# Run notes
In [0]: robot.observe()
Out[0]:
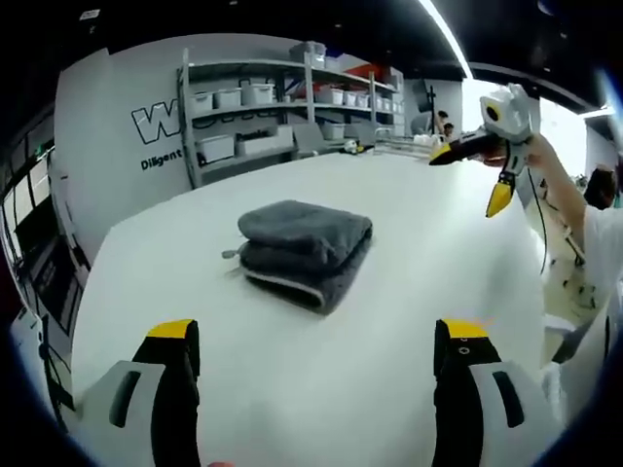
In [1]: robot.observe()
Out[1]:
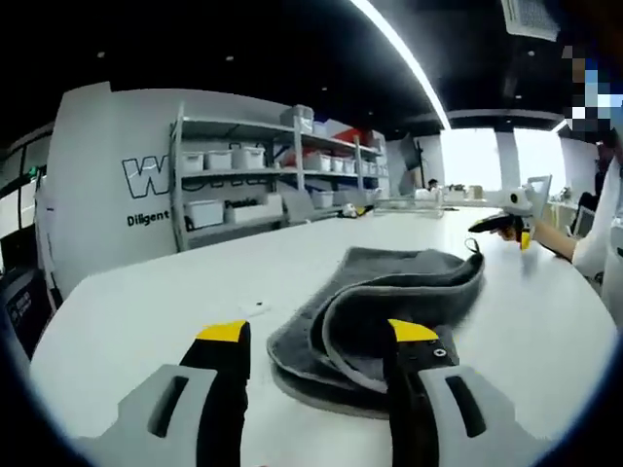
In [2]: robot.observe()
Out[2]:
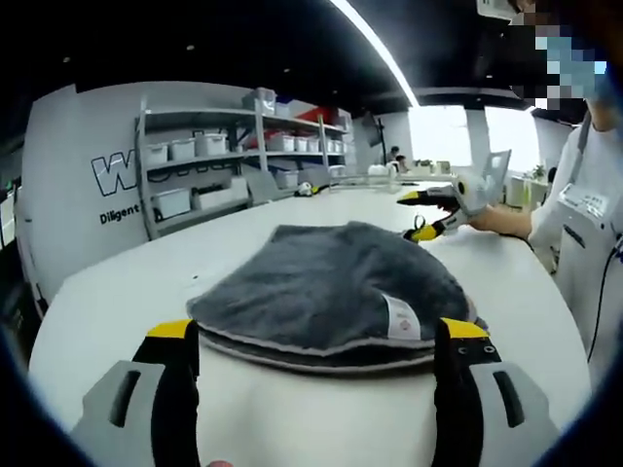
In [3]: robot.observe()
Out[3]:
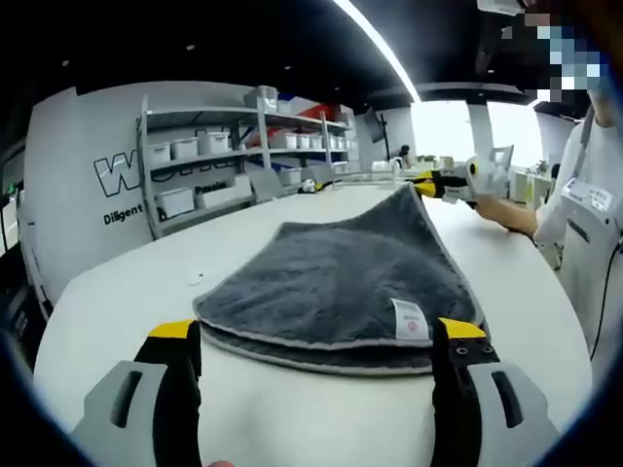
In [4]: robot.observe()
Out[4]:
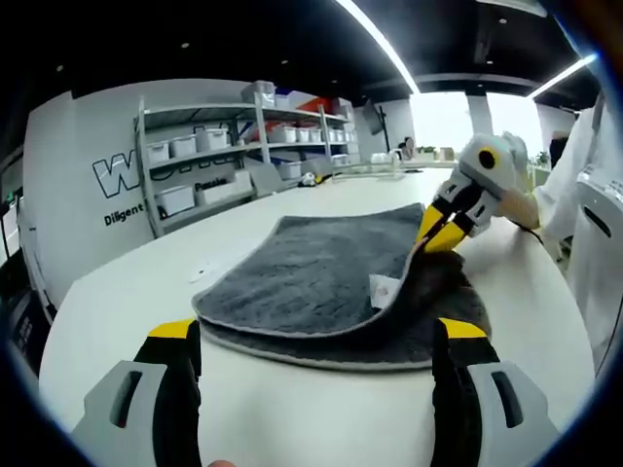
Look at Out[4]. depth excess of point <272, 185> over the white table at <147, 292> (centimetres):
205.9
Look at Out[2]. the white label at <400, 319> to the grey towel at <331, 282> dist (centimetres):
12.5
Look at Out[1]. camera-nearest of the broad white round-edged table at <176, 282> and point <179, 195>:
broad white round-edged table at <176, 282>
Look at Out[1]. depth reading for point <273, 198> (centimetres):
249.5
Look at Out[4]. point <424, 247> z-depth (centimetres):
18.9
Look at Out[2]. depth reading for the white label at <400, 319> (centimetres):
16.1
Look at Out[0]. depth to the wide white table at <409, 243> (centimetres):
35.8
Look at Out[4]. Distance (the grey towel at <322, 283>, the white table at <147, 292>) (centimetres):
33.9
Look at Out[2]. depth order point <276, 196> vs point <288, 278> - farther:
point <276, 196>
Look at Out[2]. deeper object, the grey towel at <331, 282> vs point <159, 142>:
point <159, 142>
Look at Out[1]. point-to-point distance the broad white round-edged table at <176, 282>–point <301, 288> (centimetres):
30.6
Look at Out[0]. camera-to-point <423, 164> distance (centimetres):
99.4
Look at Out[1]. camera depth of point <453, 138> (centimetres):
456.3
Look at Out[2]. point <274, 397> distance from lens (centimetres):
11.9
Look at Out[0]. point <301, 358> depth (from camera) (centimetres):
18.8
